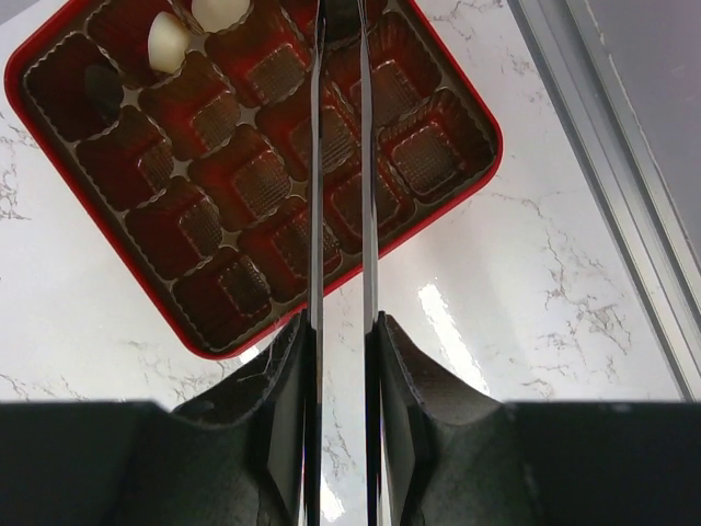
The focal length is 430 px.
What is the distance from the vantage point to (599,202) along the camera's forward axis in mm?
244

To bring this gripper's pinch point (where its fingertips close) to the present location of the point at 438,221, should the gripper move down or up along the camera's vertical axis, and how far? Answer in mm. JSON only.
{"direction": "up", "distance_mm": 46}

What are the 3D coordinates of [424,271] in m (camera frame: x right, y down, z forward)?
(0.045, 0.004, 0.256)

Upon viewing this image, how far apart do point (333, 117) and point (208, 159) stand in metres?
0.075

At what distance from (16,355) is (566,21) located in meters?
0.403

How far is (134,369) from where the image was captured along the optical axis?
28.1 centimetres

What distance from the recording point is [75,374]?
286 mm

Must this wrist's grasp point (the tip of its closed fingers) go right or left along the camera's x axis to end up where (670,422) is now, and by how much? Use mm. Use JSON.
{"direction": "right", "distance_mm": 27}

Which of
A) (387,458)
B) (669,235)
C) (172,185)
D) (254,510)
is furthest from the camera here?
(669,235)

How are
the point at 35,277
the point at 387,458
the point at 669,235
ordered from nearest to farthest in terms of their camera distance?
the point at 387,458
the point at 669,235
the point at 35,277

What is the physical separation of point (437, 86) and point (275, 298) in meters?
0.130

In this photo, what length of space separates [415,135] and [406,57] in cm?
4.1

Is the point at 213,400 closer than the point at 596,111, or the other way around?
the point at 213,400

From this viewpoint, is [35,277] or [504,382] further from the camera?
[35,277]

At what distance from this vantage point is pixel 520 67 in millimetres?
239

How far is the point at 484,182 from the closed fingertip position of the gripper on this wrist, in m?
0.096

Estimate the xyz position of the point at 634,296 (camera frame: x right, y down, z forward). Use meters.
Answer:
(0.166, 0.019, 0.247)

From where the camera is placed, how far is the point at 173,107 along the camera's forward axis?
228mm

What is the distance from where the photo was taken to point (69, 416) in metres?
0.034

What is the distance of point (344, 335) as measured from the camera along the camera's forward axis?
265 millimetres

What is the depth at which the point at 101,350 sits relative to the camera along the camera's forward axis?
28.2cm

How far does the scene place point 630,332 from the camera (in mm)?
249

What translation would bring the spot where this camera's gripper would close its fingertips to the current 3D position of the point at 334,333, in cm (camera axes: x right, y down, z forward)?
(-0.7, 2.2, 11.7)

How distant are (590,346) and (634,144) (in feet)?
0.388

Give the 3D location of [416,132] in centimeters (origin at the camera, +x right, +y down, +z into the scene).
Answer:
(3.8, -7.4, 24.1)

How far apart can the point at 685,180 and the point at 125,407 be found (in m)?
0.293

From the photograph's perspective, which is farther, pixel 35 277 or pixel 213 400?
pixel 35 277
